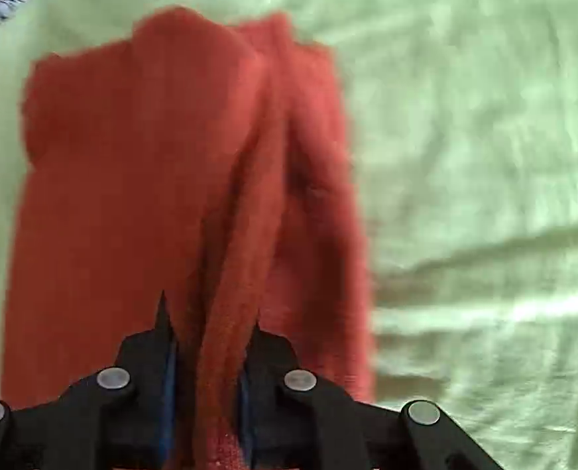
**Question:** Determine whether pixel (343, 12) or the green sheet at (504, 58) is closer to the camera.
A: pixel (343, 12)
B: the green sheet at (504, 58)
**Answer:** B

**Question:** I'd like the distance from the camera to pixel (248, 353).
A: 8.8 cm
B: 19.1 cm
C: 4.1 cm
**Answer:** A

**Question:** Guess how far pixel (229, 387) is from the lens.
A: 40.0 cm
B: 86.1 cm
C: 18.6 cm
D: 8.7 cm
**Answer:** D

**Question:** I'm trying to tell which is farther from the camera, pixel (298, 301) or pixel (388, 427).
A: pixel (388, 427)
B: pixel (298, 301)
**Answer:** B

